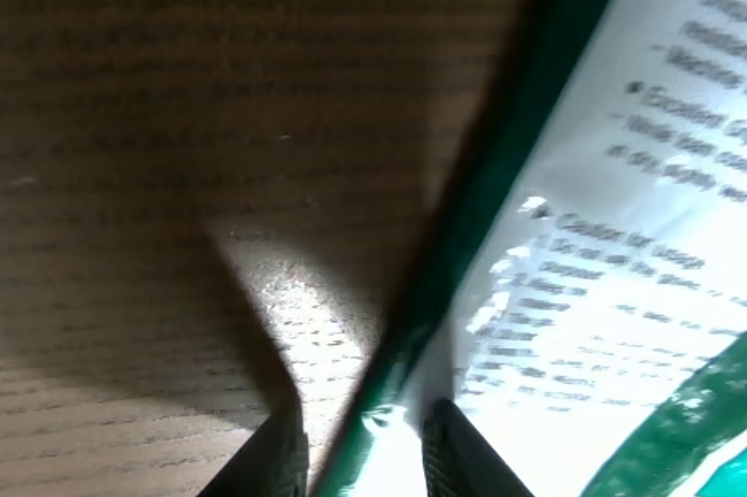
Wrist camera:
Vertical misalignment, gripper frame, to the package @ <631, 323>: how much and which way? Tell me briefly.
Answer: Just 2.2 centimeters up.
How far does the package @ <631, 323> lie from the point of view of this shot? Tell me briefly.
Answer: 8.6 centimeters, roughly.
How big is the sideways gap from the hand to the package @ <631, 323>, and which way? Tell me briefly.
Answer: 4.6 centimeters right, roughly.
